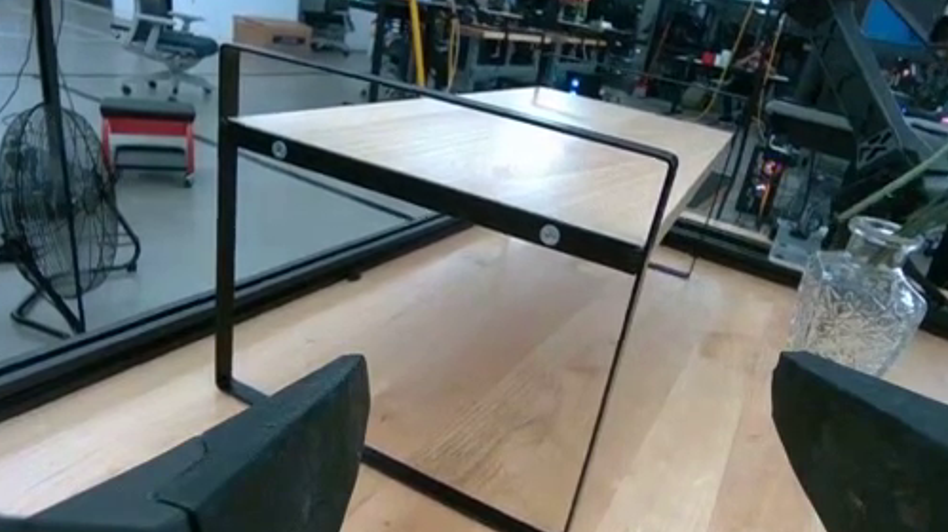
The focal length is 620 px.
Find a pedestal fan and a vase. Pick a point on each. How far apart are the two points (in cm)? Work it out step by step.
Pedestal fan: at (61, 219), depth ≈ 155.9 cm
Vase: at (859, 306), depth ≈ 37.6 cm
Gap across the image ≈ 136.7 cm
Depth gap = 155.9 - 37.6 = 118.3 cm
Total distance = sqrt(gap across the image^2 + depth gap^2) = sqrt(136.7^2 + 118.3^2) = 180.8 cm
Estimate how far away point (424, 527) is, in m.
0.268
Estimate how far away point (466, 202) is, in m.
0.239
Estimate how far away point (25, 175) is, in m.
1.525
